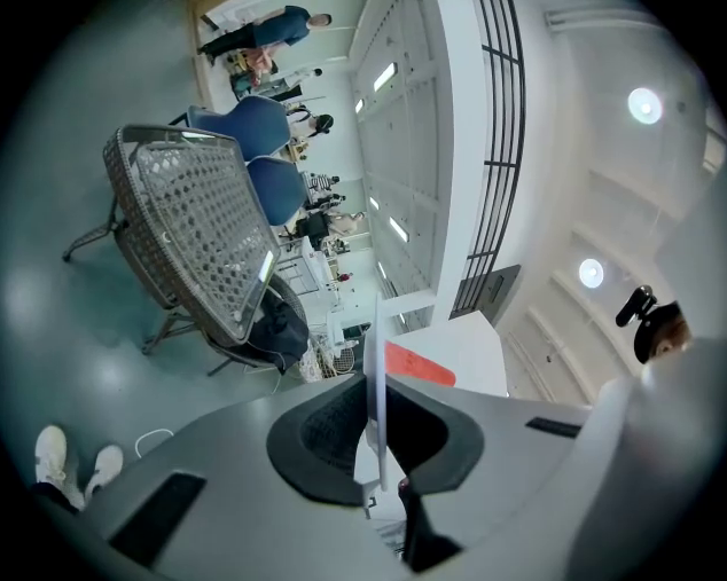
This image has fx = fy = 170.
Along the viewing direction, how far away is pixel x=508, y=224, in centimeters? roughly 241.0 cm
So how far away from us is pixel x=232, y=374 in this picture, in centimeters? roughly 96.7 cm
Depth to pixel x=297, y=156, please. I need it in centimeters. roughly 411.7 cm
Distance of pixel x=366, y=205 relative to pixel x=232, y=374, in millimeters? roughly 7005 mm
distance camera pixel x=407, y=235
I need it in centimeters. roughly 358.5 cm
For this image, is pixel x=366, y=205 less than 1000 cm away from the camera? yes
